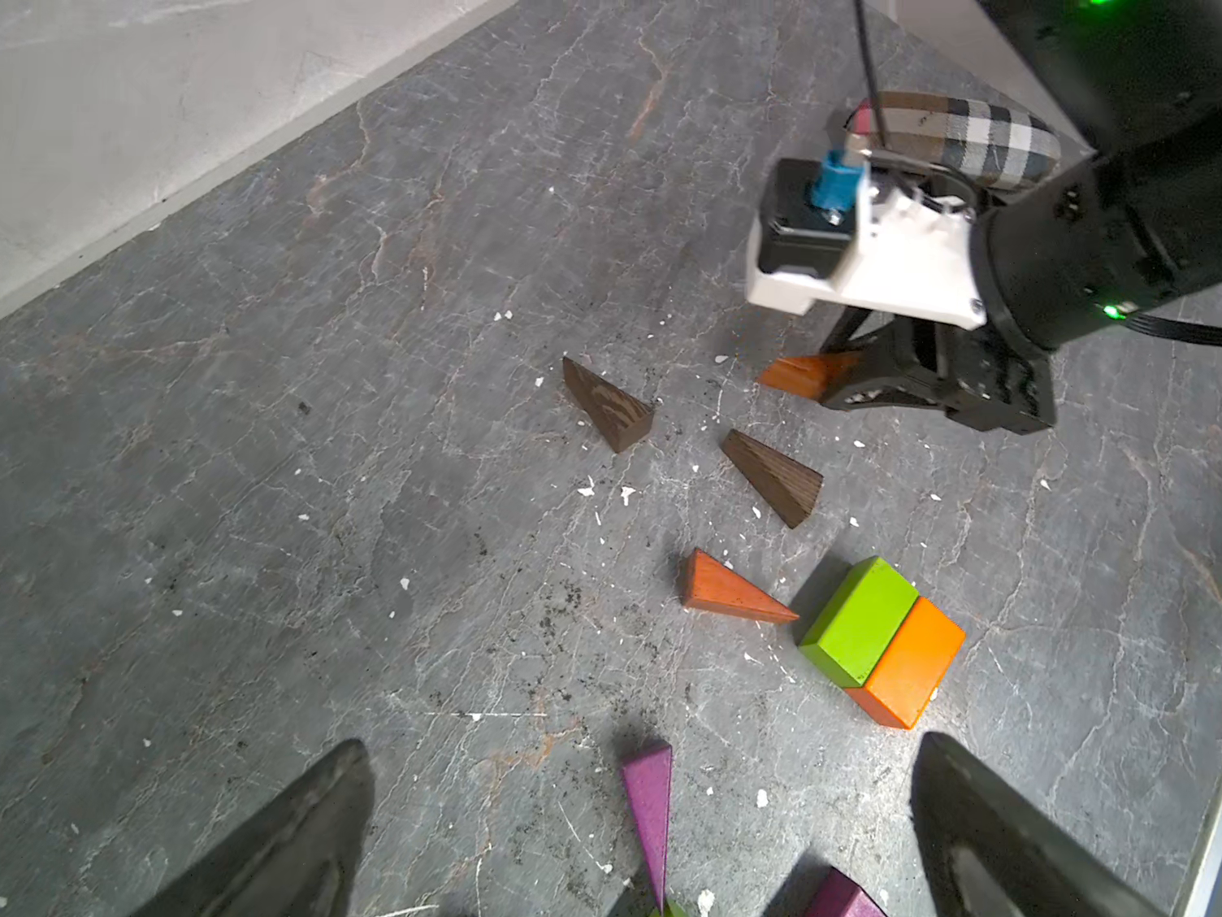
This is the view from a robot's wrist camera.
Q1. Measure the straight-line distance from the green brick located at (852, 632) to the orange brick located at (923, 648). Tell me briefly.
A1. Just about 38 mm.

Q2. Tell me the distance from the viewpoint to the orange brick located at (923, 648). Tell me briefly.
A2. The orange brick located at (923, 648) sits about 284 mm away.

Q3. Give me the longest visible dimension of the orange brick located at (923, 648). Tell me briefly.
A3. Roughly 64 mm.

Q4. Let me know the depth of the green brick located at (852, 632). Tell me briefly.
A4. I'd estimate 284 mm.

